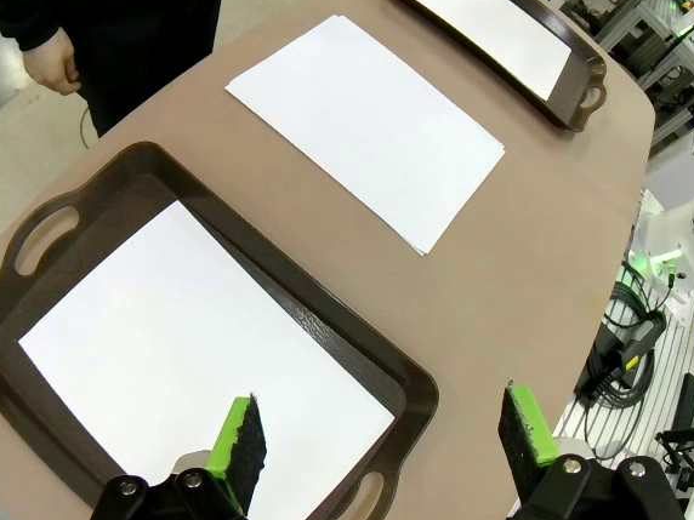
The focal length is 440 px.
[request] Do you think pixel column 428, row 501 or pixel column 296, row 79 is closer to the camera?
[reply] Pixel column 428, row 501
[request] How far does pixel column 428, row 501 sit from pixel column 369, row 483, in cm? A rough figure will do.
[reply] Around 7 cm
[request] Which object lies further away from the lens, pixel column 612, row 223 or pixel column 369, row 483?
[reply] Pixel column 612, row 223
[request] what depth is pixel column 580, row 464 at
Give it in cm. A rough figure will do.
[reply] Around 8 cm
